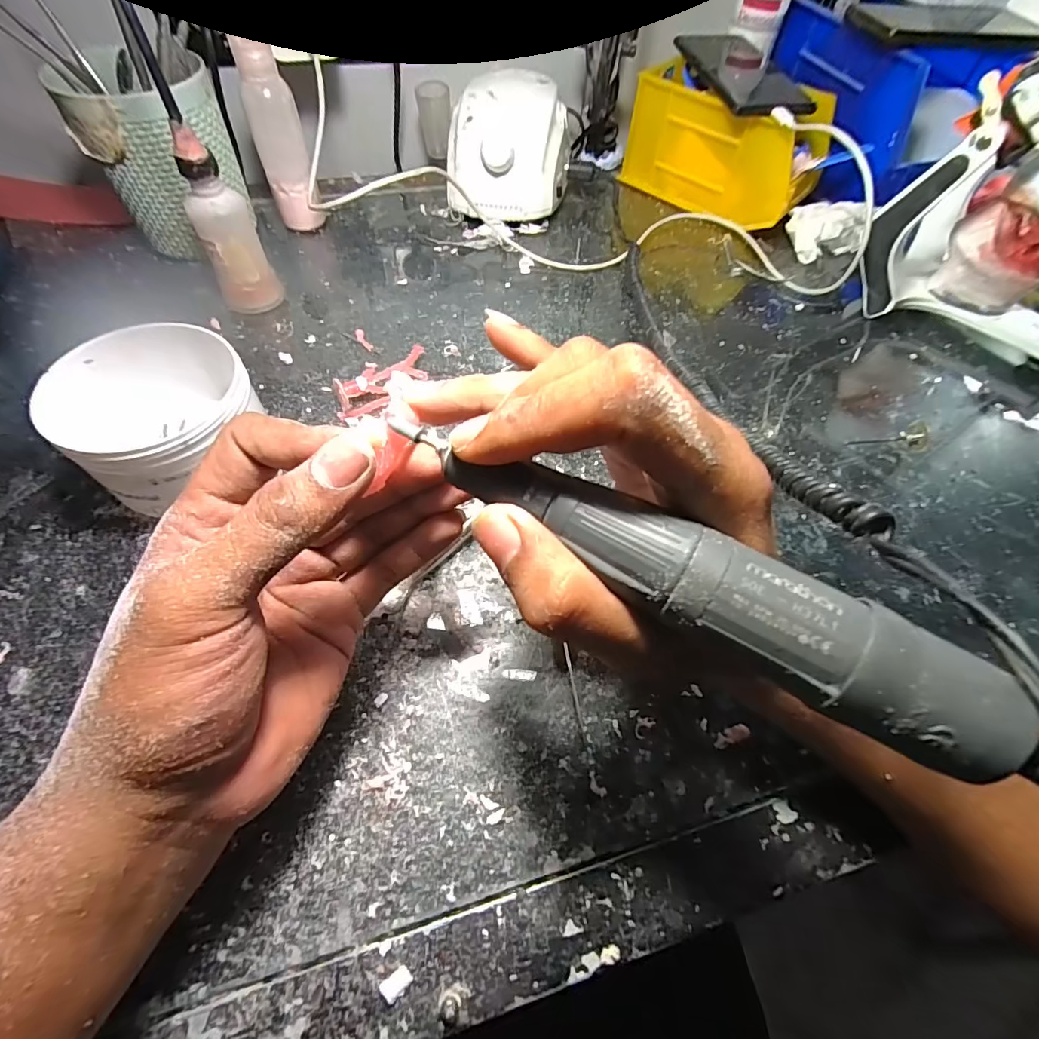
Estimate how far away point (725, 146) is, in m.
0.42
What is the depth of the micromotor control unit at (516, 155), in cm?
44.3
